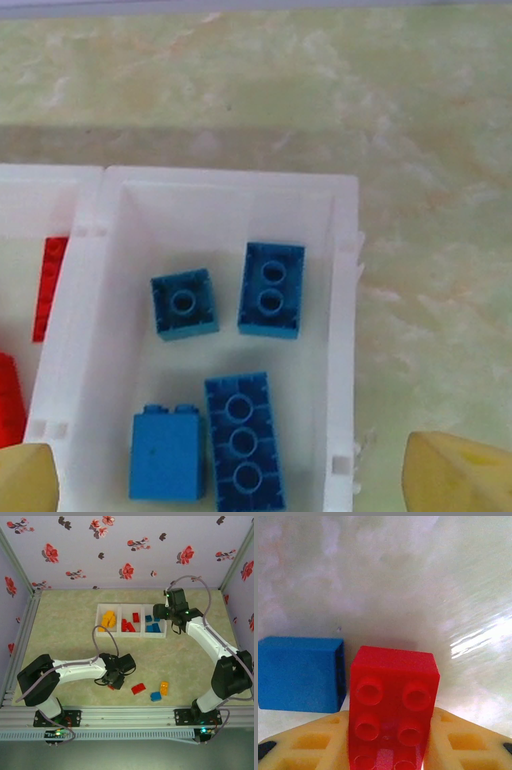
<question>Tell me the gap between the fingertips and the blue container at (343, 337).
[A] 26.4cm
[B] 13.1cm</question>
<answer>[B] 13.1cm</answer>
